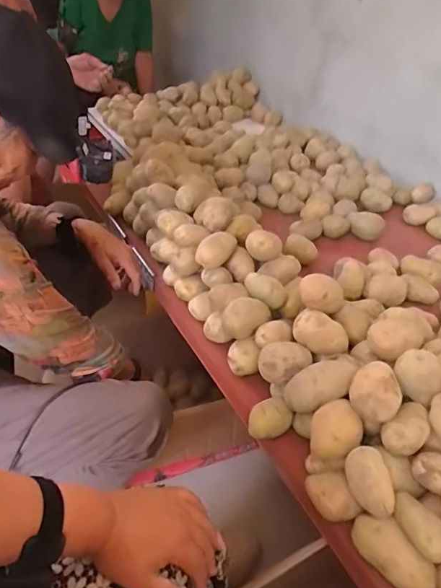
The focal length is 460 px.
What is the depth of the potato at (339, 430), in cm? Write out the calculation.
Edge pixels: (337, 399), (337, 460)
Actual size ≈ 7.8 cm
Size in the image = 460 - 399 = 61 px
Depth = focal length × actual size / size in the image = 460 × 7.8 / 61 = 58.8 cm
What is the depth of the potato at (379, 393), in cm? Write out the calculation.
Edge pixels: (378, 361), (378, 425)
Actual size ≈ 8.1 cm
Size in the image = 425 - 361 = 64 px
Depth = focal length × actual size / size in the image = 460 × 8.1 / 64 = 58.2 cm
